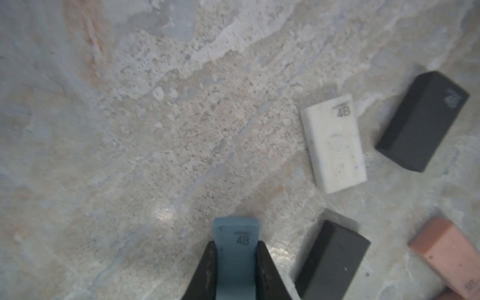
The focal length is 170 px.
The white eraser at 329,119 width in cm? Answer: 2.6 centimetres.
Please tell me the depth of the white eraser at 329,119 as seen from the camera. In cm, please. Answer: 8.5 centimetres.
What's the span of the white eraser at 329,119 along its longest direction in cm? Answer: 4.4 centimetres.
